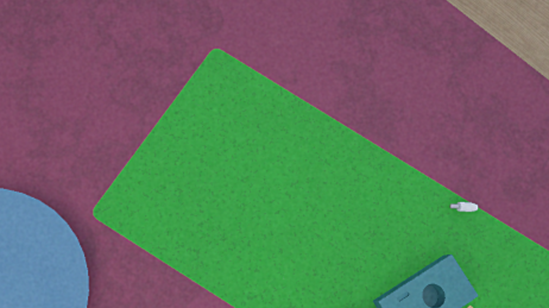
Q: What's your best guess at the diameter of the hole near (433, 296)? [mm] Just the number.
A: 26
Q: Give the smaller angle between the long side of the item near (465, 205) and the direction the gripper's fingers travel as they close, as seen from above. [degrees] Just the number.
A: 2
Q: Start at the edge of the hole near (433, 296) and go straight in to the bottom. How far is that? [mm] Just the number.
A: 17
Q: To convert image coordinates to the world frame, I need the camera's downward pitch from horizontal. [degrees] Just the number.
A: 71
